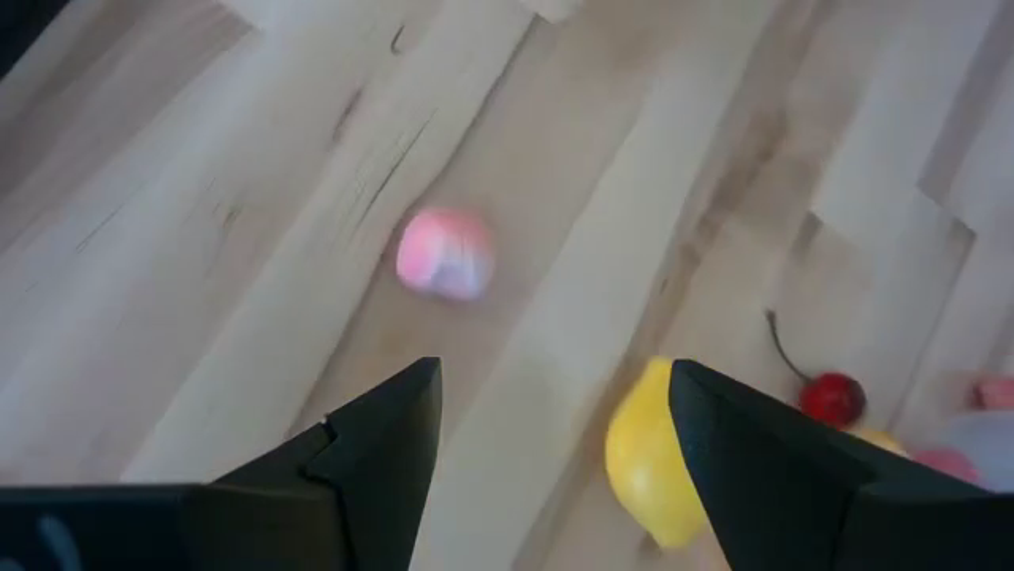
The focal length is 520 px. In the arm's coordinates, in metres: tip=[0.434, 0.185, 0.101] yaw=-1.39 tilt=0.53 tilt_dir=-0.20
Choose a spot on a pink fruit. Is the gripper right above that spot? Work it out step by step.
Pink fruit: pixel (444, 259)
Going straight down, the gripper lands at: (491, 373)
Offset right in the picture ≈ -0.021 m
Offset up in the picture ≈ 0.036 m
Picture right, in the arm's axes = (cos(yaw), sin(yaw)) = (cos(-1.39), sin(-1.39)) = (0.180, -0.984)
Picture up, in the arm's axes = (-sin(yaw), cos(yaw)) = (0.984, 0.180)
Move = offset right · picture right + offset up · picture up = -0.021 · (0.180, -0.984) + 0.036 · (0.984, 0.180) = (0.032, 0.027) m
New position = tip + move = (0.434, 0.185) + (0.032, 0.027) = (0.466, 0.212) m
Length of the move = √(0.032² + 0.027²) = 0.042 m
Lined up (within 0.02 m)? 0.042 ≥ 0.02, so no
